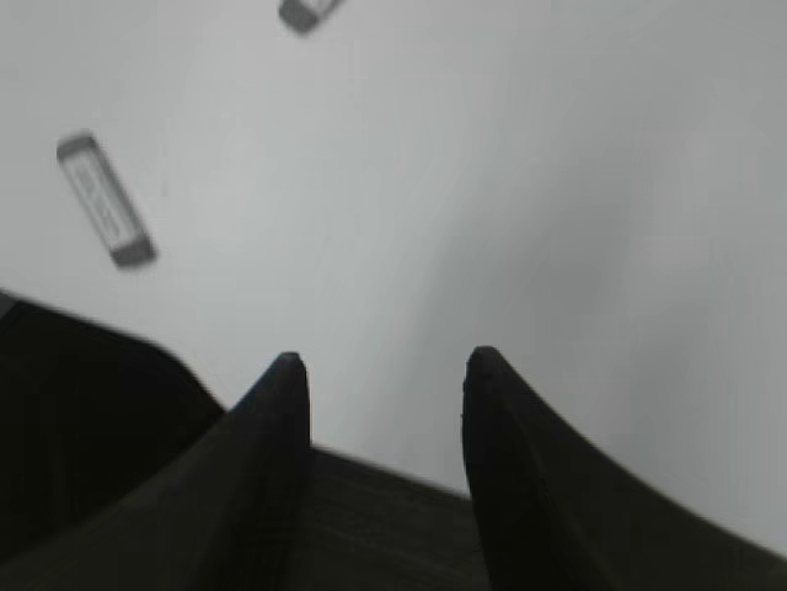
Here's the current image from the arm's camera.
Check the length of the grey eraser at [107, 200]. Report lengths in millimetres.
59 millimetres.
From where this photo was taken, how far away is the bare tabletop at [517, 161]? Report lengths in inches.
10.6 inches.
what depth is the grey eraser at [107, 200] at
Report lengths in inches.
9.9 inches.
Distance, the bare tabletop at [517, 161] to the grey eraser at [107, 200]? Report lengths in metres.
0.175 metres.
